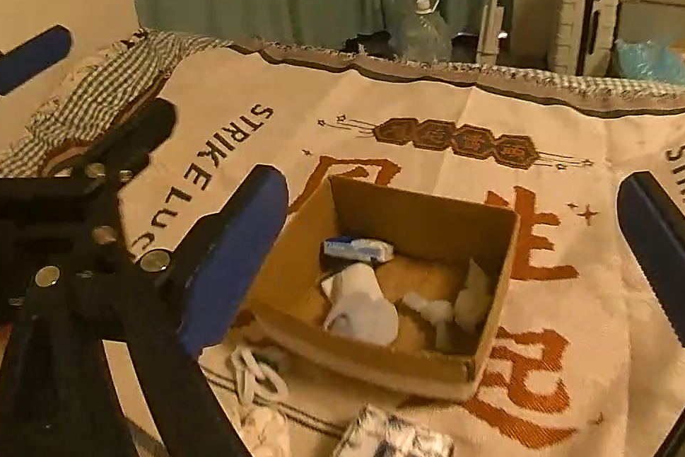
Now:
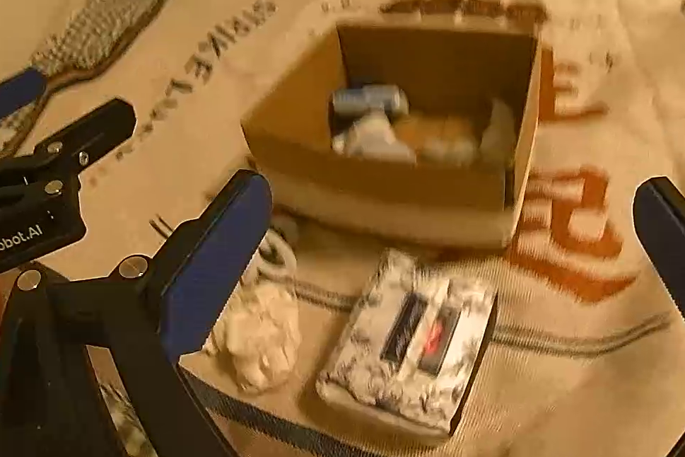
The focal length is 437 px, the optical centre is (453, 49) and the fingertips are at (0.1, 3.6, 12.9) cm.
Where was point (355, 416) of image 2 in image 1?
out of view
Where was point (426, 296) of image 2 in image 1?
[395, 444]
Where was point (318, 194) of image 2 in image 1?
[306, 346]
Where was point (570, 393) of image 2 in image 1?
out of view
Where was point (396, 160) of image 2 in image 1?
[373, 345]
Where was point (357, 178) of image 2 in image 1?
[340, 347]
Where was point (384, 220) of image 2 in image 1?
[363, 373]
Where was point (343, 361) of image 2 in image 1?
out of view
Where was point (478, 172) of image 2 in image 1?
[445, 365]
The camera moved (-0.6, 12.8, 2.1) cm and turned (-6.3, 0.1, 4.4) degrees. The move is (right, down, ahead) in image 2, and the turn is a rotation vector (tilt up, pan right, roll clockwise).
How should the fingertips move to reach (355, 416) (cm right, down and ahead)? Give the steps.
Same point in image 1: out of view, so can't triangulate
Depth ≈ 18.2 cm
Right of the camera ≈ -5.7 cm
Down from the camera ≈ 21.4 cm
From the fingertips = (right, down, depth) - fingertips = (-5.7, 21.4, 18.2) - (0.1, 3.6, 12.9) = (-5.8, 17.8, 5.3) cm
If I closed now, would that point be between the fingertips? no
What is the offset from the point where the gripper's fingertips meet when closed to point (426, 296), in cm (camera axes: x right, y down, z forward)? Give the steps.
Same point in image 1: (395, 444)
Lens distortion: too large to triangulate
Depth ≈ 24.4 cm
Right of the camera ≈ -1.7 cm
Down from the camera ≈ 15.6 cm
From the fingertips = (right, down, depth) - fingertips = (-1.7, 15.6, 24.4) - (0.1, 3.6, 12.9) = (-1.8, 12.0, 11.5) cm
If I closed now, would that point be between the fingertips? no
